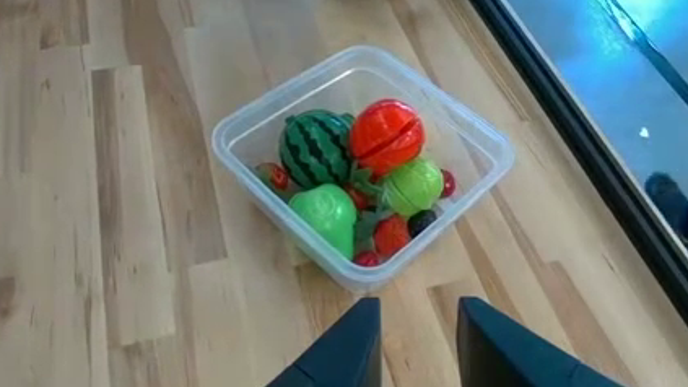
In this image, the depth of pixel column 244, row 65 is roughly 53.4 centimetres.
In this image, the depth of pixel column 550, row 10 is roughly 232.9 centimetres.
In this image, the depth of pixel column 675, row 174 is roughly 177.7 centimetres.
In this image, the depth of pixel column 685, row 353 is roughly 37.7 centimetres.
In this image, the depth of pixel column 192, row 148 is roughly 46.3 centimetres.
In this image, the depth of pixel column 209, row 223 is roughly 41.8 centimetres.
